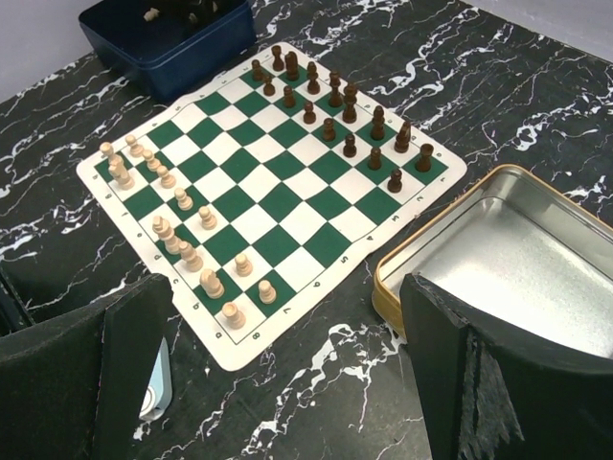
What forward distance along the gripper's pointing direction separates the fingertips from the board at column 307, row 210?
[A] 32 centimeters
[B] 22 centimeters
[B]
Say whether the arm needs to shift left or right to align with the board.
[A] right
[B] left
[A]
